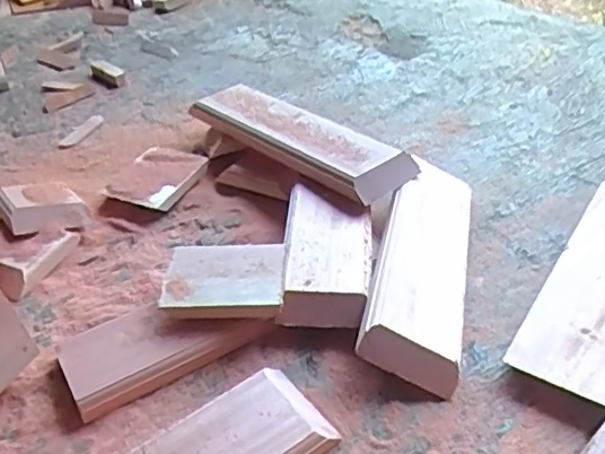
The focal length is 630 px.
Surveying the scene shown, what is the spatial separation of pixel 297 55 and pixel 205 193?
55.1 centimetres

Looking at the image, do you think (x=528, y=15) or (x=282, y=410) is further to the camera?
(x=528, y=15)

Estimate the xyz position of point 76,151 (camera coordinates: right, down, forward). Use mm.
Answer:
(-396, -131, 1108)

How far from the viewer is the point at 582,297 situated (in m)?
0.73

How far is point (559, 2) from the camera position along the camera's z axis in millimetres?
1846

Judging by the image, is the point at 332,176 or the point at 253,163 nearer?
the point at 332,176

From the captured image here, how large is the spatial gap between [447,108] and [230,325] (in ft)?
2.12

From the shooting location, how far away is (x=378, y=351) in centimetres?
65.3

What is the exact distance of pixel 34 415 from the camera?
675mm

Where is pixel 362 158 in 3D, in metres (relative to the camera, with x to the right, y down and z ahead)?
(0.083, -0.094, 0.868)

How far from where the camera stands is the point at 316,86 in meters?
1.28

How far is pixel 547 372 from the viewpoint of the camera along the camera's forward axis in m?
0.65

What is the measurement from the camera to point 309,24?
5.093 feet

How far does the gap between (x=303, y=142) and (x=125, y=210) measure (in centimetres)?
28.3

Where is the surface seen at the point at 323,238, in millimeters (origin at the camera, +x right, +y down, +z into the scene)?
(26, 15, 794)

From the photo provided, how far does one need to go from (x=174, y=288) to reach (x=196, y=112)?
1.348ft

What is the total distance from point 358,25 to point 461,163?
2.075 feet

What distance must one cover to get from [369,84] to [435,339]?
28.24 inches

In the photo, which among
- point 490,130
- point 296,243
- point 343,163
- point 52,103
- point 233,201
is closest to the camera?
point 296,243

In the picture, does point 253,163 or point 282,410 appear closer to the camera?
point 282,410

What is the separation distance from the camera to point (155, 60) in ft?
4.65

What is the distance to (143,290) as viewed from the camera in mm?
818

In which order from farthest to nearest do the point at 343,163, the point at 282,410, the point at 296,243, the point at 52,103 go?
1. the point at 52,103
2. the point at 343,163
3. the point at 296,243
4. the point at 282,410
